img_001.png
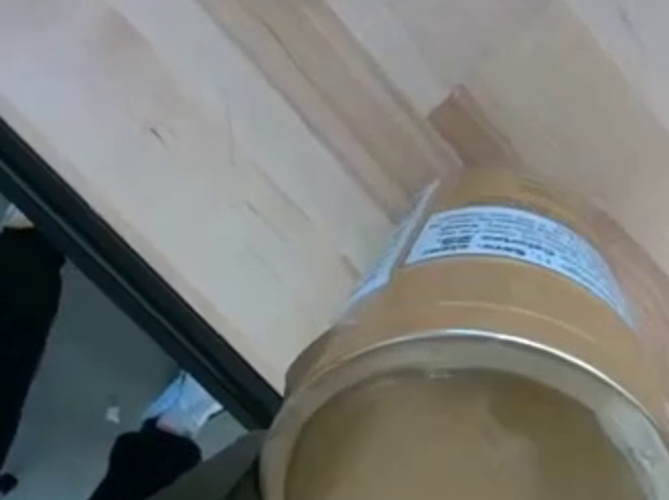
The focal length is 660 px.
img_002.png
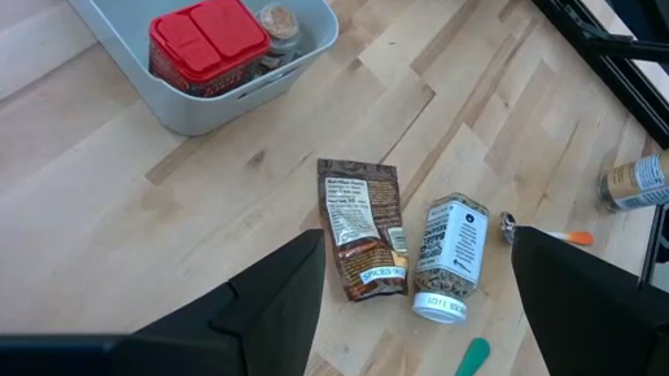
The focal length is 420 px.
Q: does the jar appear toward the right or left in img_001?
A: right
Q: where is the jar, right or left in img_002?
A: right
